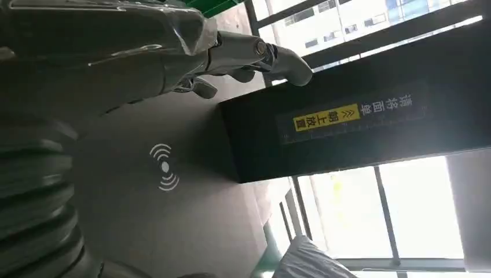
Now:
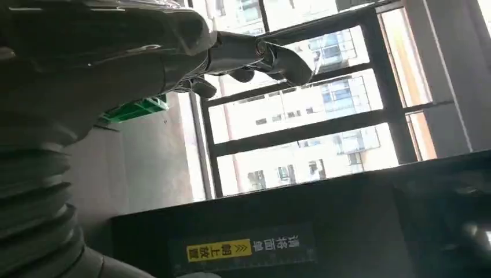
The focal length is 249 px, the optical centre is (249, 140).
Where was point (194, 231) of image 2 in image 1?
[299, 104]
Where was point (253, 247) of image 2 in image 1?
[361, 110]
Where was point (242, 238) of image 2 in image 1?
[349, 104]
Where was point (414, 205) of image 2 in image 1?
out of view
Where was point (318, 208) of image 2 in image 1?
[433, 64]
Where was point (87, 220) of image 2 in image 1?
[203, 102]
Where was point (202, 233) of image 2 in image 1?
[308, 105]
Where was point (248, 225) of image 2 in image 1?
[354, 90]
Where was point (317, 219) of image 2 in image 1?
[431, 75]
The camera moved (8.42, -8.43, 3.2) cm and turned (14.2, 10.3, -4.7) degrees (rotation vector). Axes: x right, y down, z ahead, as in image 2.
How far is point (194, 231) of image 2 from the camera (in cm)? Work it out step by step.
Same point in image 1: (299, 104)
Lens distortion: small
With the camera's turn undone = (299, 104) rotated by (-14.2, -10.3, 4.7) degrees = (254, 169)
Disparity in y = 169 − 231 = -62 px
Pixels from centre = 169 − 140 = 29 px
Depth = (focal length × move down − pixels from centre × move ahead) / disparity = (249 × (-8.43) − 29 × 3.2) / (-62) = (-2099.07 − 92.8) / (-62) = -2191.87 / (-62) = 35.4 cm
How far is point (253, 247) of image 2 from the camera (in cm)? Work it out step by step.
Same point in image 1: (361, 110)
Lens distortion: small
With the camera's turn undone = (361, 110) rotated by (-14.2, -10.3, 4.7) degrees = (310, 179)
Disparity in y = 179 − 247 = -68 px
Pixels from centre = 179 − 140 = 39 px
Depth = (focal length × move down − pixels from centre × move ahead) / disparity = (249 × (-8.43) − 39 × 3.2) / (-68) = (-2099.07 − 124.8) / (-68) = -2223.87 / (-68) = 32.7 cm
